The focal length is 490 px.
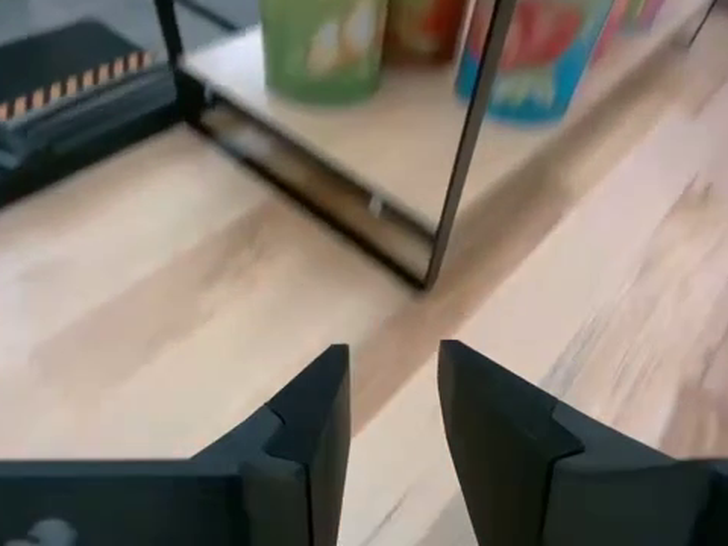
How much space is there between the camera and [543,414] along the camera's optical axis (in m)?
0.071

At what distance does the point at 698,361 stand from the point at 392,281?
0.151 metres

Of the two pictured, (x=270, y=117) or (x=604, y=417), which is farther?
(x=270, y=117)

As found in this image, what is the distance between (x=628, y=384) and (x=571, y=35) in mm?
165

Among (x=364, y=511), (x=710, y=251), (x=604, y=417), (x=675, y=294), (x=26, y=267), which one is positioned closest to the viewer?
(x=364, y=511)

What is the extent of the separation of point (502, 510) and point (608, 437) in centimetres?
2.0

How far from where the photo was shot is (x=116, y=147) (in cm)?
29.4

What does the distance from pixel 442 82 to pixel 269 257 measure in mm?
145

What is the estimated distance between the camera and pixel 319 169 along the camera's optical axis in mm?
250

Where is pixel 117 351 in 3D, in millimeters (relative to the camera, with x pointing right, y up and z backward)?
(-110, -35, -214)

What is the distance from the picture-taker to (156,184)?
11.13 inches

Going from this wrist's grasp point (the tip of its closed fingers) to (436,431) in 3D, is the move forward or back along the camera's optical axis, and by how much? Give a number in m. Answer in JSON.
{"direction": "forward", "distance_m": 0.095}

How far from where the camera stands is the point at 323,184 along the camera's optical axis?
0.295m

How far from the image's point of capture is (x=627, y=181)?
0.321m

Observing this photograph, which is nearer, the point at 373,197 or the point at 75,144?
the point at 373,197

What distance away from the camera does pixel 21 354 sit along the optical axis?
0.209 meters

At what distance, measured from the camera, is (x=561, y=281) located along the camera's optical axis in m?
0.263

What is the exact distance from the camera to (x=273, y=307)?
0.775 ft

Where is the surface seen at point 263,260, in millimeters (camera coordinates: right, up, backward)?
(-53, 7, -254)

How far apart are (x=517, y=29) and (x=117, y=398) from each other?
24.5cm

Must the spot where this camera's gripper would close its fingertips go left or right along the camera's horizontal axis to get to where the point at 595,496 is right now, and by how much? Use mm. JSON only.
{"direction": "right", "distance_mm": 18}

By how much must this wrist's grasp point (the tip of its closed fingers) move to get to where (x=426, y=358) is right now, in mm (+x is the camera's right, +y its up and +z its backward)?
(22, -19, -116)

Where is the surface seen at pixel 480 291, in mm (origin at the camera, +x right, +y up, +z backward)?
(59, -10, -254)

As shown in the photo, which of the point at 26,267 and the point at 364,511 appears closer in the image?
the point at 364,511

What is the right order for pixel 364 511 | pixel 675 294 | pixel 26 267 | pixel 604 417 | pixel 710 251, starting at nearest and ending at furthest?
pixel 364 511
pixel 604 417
pixel 26 267
pixel 675 294
pixel 710 251

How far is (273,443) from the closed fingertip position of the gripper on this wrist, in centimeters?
5.1

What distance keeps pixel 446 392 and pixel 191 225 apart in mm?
207
